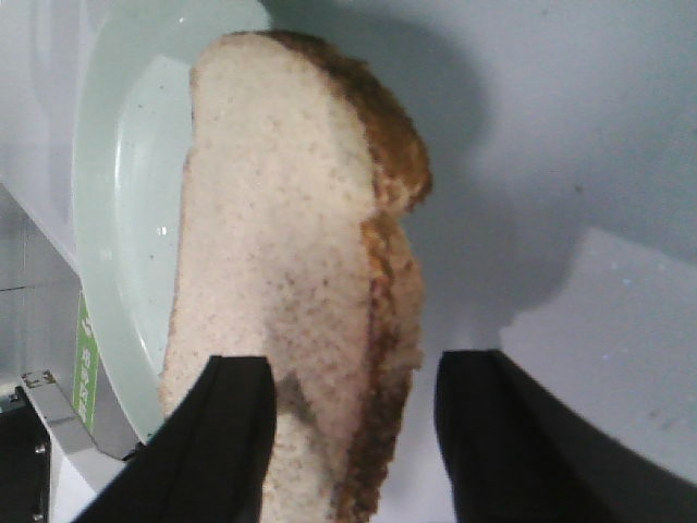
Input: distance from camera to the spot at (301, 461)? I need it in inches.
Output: 4.8 in.
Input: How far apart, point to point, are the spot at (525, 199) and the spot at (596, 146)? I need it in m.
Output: 0.018 m.
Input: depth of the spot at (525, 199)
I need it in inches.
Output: 4.8 in.
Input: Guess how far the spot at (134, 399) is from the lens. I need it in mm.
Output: 241 mm.
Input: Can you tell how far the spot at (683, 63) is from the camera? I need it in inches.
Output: 3.9 in.
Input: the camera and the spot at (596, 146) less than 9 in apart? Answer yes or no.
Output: Yes.
